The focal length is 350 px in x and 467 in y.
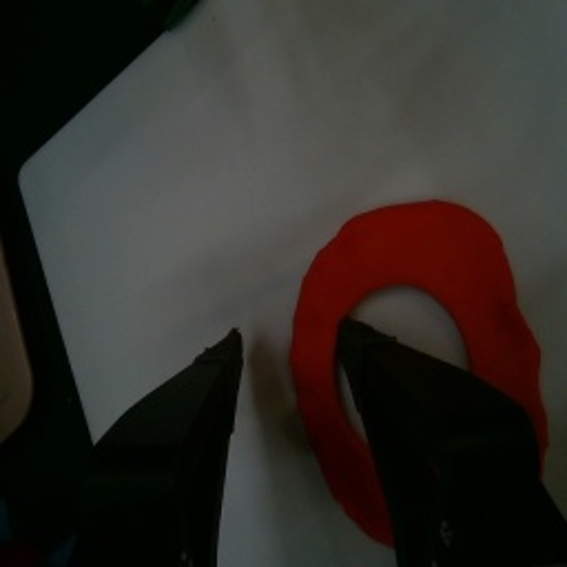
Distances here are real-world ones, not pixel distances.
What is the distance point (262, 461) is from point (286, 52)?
0.477ft

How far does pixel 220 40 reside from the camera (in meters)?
0.172

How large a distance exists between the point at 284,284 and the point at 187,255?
5.1cm

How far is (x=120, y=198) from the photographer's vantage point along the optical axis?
0.597 feet

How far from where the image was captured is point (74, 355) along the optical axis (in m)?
0.184

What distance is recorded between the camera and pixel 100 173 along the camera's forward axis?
0.605 ft

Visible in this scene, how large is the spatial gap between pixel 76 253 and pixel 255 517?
5.49 inches

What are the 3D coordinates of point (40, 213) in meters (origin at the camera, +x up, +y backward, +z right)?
(0.030, -0.191, -0.135)

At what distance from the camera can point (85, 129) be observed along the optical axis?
187 millimetres

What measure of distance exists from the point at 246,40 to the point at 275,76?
21 mm

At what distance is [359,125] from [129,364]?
0.471ft

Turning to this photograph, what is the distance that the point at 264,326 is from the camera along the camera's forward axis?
0.162 meters

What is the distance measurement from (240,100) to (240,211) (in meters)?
0.041

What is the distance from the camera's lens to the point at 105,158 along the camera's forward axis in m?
0.184

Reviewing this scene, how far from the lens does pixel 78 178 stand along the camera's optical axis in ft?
0.614

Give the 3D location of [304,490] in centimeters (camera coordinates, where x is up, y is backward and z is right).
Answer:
(-6.9, -15.4, 0.9)

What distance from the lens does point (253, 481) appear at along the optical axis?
0.534ft

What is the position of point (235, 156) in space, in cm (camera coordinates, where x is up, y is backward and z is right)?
(4.8, -17.0, -2.4)
